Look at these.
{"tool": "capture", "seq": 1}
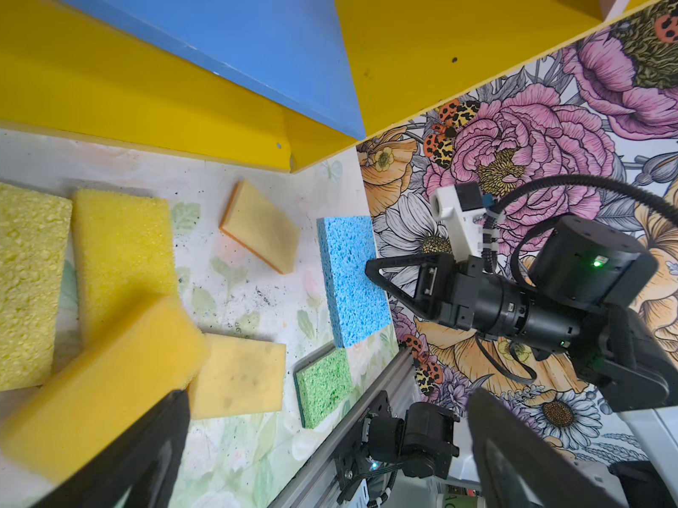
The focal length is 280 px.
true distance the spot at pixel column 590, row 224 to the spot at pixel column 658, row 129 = 49.2 centimeters
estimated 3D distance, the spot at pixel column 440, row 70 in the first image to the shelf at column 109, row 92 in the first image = 35.2 centimeters
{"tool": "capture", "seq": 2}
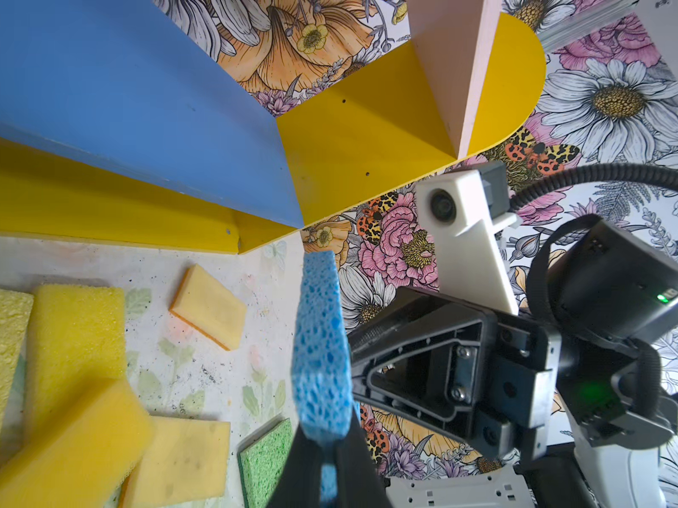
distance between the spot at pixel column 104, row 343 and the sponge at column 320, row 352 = 29.6 centimeters
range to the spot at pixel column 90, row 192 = 29.8 centimeters
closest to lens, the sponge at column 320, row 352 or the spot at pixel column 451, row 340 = The sponge at column 320, row 352
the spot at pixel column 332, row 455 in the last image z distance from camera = 6.8 centimeters
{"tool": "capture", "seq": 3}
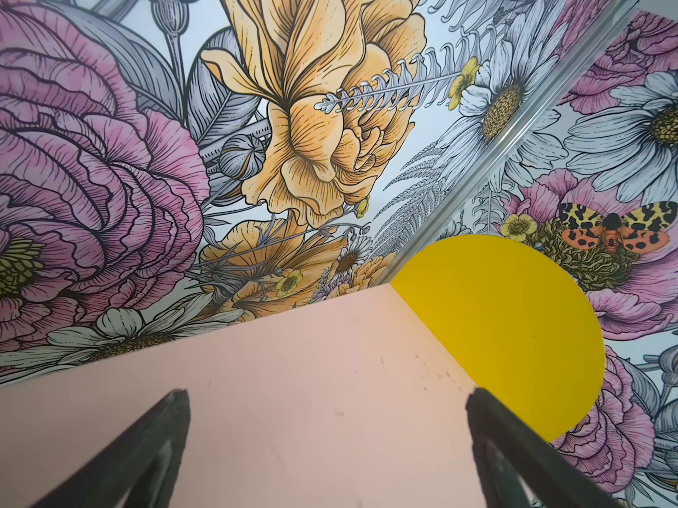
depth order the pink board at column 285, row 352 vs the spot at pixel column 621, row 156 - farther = The spot at pixel column 621, row 156
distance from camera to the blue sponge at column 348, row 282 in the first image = 29.1 centimeters
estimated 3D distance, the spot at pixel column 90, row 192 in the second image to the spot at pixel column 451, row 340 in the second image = 37.4 centimeters
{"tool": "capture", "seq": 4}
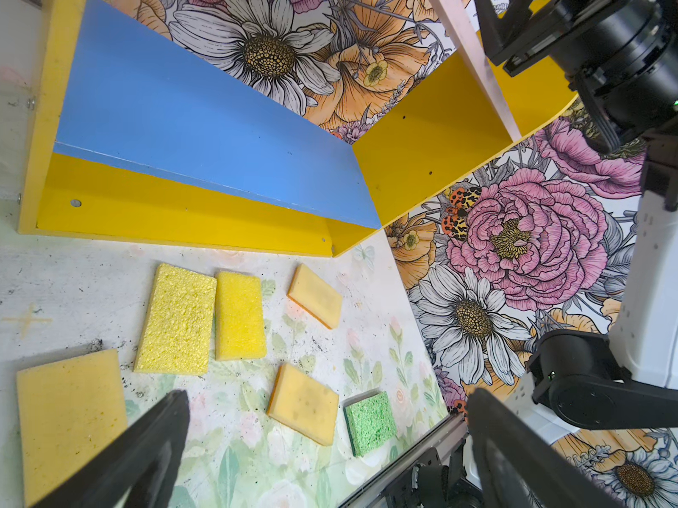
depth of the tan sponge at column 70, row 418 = 24.4 centimeters
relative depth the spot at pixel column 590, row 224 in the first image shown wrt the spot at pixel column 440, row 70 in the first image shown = -8.5 centimeters
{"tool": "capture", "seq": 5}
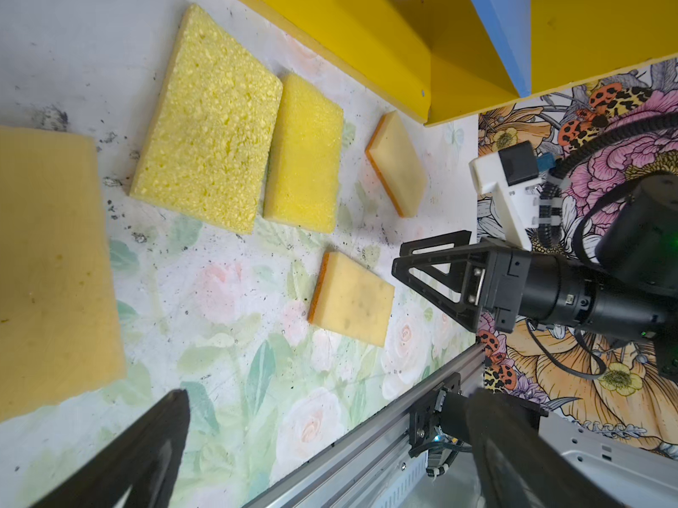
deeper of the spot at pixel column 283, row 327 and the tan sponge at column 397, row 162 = The tan sponge at column 397, row 162
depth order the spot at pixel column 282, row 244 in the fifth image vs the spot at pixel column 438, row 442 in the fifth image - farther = The spot at pixel column 438, row 442 in the fifth image
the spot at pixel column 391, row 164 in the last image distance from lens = 35.2 centimeters
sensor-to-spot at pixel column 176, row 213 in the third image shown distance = 29.0 centimeters
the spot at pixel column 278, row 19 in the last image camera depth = 23.1 centimeters
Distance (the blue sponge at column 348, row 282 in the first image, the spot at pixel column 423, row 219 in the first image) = 52.1 centimeters
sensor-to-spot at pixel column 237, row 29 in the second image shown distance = 49.3 centimeters
